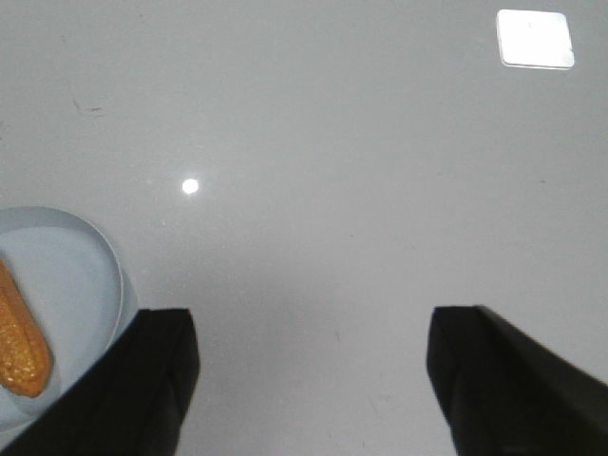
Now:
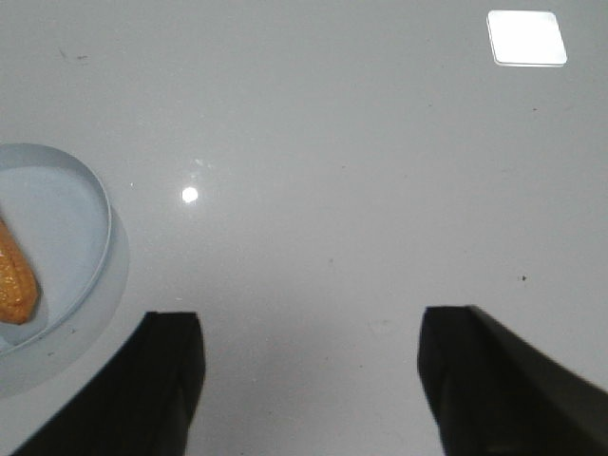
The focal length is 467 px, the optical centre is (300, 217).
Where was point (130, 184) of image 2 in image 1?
[139, 245]
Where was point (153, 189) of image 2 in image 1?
[162, 250]
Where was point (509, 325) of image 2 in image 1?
hidden
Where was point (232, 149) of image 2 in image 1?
[239, 207]
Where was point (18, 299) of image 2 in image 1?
[32, 375]
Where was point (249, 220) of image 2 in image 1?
[258, 283]
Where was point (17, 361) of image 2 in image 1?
hidden
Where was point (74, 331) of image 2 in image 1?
hidden
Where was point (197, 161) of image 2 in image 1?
[205, 219]
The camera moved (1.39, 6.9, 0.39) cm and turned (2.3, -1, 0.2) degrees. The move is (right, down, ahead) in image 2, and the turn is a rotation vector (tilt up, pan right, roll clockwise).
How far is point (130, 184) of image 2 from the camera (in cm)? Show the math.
Match in image 1: (139, 245)
Lens distortion: small
With the camera's turn undone = (139, 245) rotated by (-2.3, 1, -0.2) degrees = (148, 264)
Disparity in y = 264 - 184 = 80 px
Pixels from centre = 264 - 217 = 47 px
Depth = (focal length · move down - pixels from centre · move ahead) / disparity = (467 · 6.9 - 47 · 0.39) / 80 = (3222.3 - 18.33) / 80 = 3203.97 / 80 = 40.0 cm
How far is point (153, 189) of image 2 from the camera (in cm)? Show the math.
Match in image 1: (162, 250)
Lens distortion: small
With the camera's turn undone = (162, 250) rotated by (-2.3, 1, -0.2) degrees = (170, 269)
Disparity in y = 269 - 189 = 80 px
Pixels from centre = 269 - 217 = 52 px
Depth = (focal length · move down - pixels from centre · move ahead) / disparity = (467 · 6.9 - 52 · 0.39) / 80 = (3222.3 - 20.28) / 80 = 3202.02 / 80 = 40.0 cm
